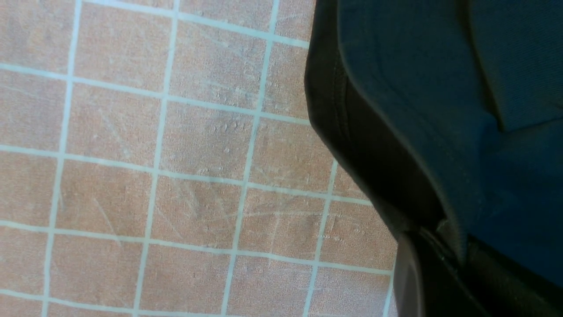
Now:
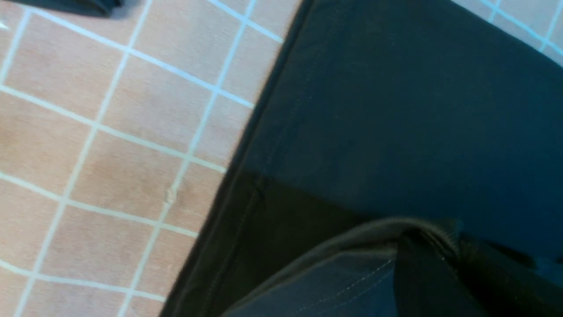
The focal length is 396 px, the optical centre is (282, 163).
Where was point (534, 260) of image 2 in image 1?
out of view
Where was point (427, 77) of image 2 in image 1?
out of view
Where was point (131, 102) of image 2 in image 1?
out of view
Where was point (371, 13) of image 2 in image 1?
out of view
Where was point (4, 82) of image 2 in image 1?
out of view
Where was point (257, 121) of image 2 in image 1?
out of view
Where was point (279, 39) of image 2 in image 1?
out of view
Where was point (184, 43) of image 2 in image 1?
out of view
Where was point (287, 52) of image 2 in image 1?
out of view
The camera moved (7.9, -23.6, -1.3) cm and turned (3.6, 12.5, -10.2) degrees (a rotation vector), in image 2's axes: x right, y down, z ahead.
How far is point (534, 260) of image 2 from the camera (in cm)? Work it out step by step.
Same point in image 1: out of view, so can't triangulate
Estimated depth ≈ 29.2 cm
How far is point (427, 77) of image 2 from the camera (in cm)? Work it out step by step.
Same point in image 1: out of view, so can't triangulate
Estimated depth ≈ 24.5 cm
